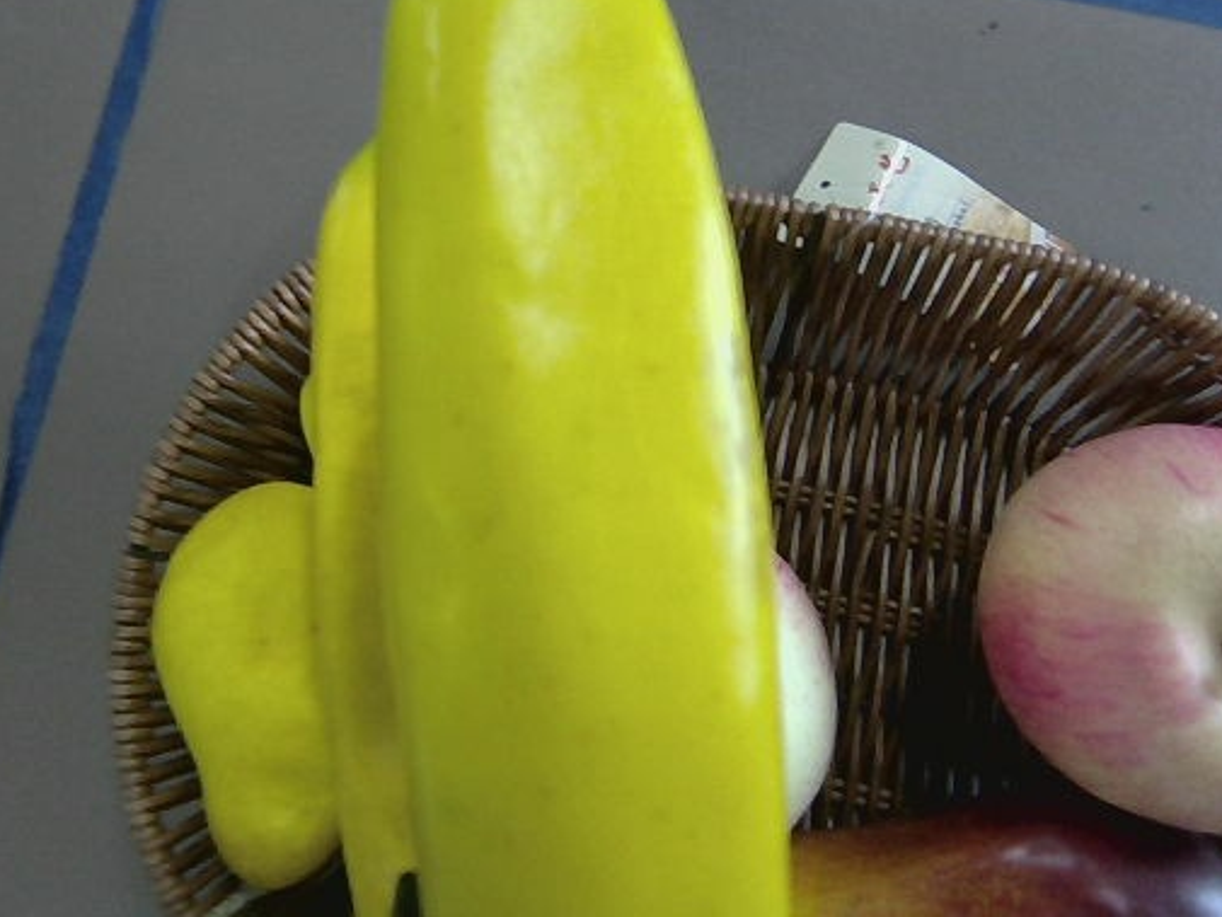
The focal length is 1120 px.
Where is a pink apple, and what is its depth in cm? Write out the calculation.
Pixel: (1116, 584)
Endpoints: (1115, 434), (1115, 802)
Size in pixels = 802 − 434 = 368 px
Physical size ≈ 7.5 cm
Depth = focal length × physical size / size in pixels = 1120 × 7.5 / 368 = 22.8 cm
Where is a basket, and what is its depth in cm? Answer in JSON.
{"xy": [927, 359], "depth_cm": 29.0}
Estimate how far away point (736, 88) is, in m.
0.321
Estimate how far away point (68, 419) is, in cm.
32.6
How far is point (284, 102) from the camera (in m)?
0.334
